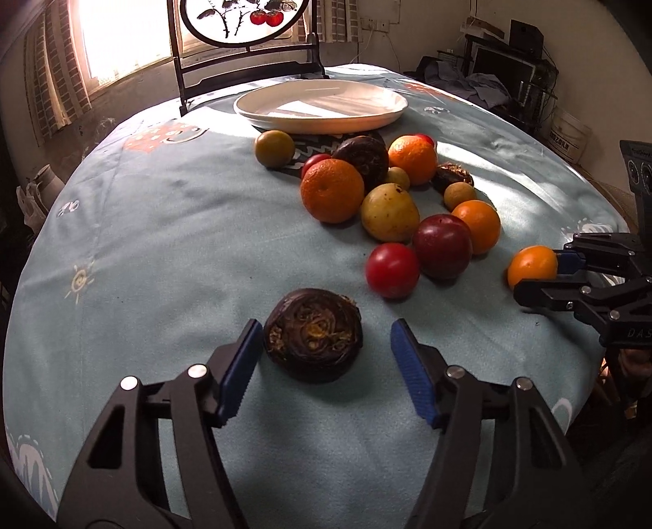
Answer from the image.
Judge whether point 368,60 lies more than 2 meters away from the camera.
Nope

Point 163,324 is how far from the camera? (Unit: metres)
0.124

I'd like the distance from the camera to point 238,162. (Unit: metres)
0.240

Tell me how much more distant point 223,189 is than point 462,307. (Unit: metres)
0.077

